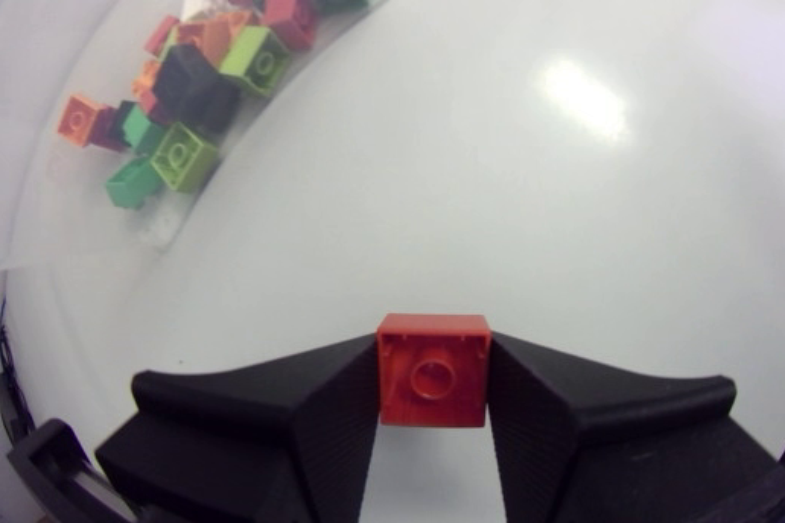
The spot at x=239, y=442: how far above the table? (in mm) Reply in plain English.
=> Measured up from the table, the spot at x=239, y=442 is at 124 mm.
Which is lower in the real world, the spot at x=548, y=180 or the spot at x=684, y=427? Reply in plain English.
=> Of the spot at x=548, y=180 and the spot at x=684, y=427, the spot at x=548, y=180 is lower.
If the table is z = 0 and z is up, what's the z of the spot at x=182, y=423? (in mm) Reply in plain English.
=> Relative to the table, the height of the spot at x=182, y=423 is 125 mm.
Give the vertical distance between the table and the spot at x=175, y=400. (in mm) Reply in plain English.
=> The spot at x=175, y=400 is 127 mm above the table.
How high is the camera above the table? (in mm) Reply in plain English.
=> The camera is 160 mm above the table.
